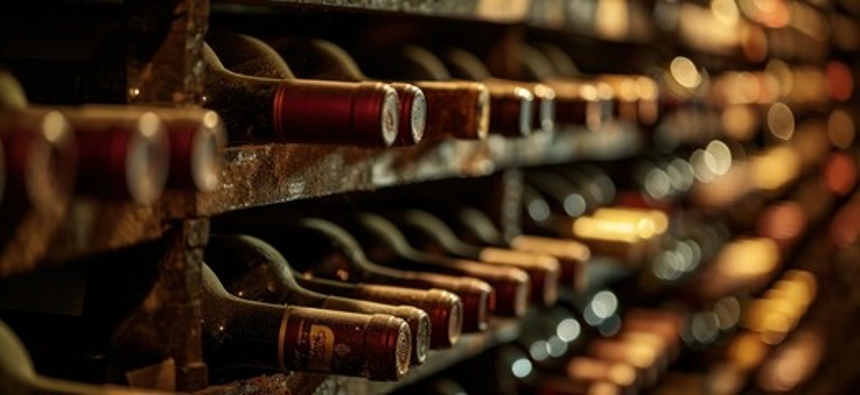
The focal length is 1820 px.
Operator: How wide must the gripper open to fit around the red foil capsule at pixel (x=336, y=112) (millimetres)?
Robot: 27 mm
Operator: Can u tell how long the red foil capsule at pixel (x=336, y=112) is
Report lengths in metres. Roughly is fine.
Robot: 0.06 m
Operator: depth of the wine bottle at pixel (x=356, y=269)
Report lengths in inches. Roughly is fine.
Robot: 39 in
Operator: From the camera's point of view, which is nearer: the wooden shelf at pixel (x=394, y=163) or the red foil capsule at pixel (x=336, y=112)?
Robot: the red foil capsule
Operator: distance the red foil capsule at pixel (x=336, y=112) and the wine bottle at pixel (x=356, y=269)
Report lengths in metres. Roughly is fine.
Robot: 0.20 m
